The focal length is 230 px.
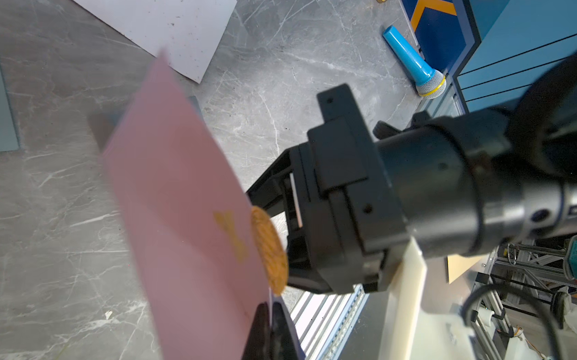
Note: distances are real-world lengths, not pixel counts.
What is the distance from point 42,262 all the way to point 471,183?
12.35 inches

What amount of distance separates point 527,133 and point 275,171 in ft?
0.337

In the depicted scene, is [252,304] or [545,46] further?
[545,46]

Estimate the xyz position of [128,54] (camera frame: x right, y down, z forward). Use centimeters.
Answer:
(-16.8, -12.3, 23.1)

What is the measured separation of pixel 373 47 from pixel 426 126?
1.380ft

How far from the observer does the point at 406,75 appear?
1.707 ft

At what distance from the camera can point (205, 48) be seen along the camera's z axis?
0.907 ft

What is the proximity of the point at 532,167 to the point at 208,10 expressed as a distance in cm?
32.8

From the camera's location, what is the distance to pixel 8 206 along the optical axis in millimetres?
178

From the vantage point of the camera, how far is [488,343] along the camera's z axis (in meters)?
0.677

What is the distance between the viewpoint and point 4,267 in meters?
0.176

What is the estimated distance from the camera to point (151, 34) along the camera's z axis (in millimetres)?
244

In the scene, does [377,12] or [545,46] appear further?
[545,46]

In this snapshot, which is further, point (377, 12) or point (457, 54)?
point (457, 54)

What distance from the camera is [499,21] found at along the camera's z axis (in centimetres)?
51.5

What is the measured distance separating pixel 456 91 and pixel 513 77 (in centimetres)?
10.4

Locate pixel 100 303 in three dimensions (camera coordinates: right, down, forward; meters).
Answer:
(-0.186, 0.115, 0.212)

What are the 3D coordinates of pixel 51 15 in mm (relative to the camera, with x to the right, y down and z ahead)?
(-218, -142, 198)

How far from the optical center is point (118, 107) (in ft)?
0.737

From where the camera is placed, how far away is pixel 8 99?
180 millimetres

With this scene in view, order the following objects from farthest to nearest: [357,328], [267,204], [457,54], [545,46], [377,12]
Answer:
[457,54] → [545,46] → [377,12] → [357,328] → [267,204]

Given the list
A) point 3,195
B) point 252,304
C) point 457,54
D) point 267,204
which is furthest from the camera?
point 457,54

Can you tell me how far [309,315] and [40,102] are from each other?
402 mm
